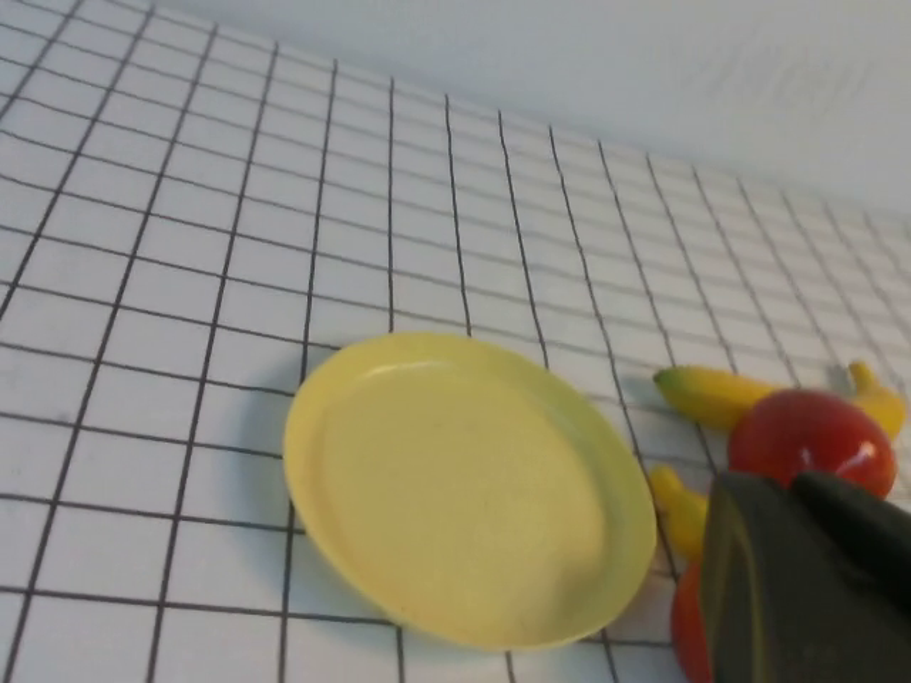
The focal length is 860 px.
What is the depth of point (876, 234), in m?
0.770
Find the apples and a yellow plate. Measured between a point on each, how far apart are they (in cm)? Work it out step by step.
Apples: pixel (812, 440), depth: about 42.6 cm
Yellow plate: pixel (463, 485), depth: about 41.6 cm
Difference in the image plane: about 17.3 cm
Depth difference = 42.6 - 41.6 = 1.0 cm
Total distance = sqrt(difference in the image plane^2 + depth difference^2) = sqrt(17.3^2 + 1.0^2) = 17.3 cm
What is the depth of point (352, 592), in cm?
35.9
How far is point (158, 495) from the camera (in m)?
0.364
